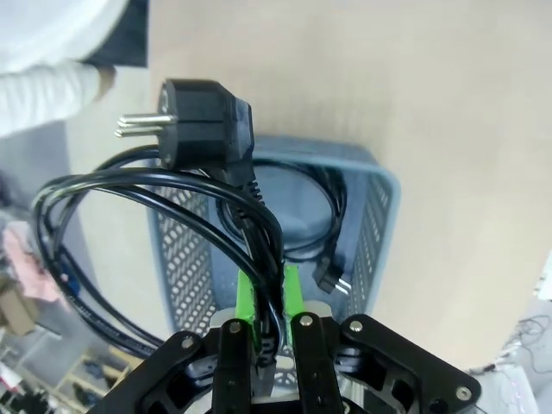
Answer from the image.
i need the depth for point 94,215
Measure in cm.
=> 154.7 cm
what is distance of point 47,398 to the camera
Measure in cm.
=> 208.9 cm
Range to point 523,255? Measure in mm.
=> 349 mm
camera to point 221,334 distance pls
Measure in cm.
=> 10.2 cm
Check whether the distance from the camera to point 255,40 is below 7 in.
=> no
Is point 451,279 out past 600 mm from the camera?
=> no
